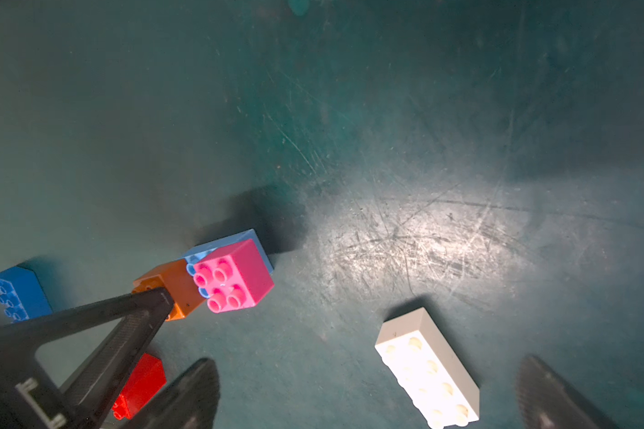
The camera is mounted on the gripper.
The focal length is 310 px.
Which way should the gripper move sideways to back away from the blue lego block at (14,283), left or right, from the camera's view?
right

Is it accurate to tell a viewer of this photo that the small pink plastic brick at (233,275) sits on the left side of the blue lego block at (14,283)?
no

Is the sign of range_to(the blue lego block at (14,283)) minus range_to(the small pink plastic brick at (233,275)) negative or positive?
positive

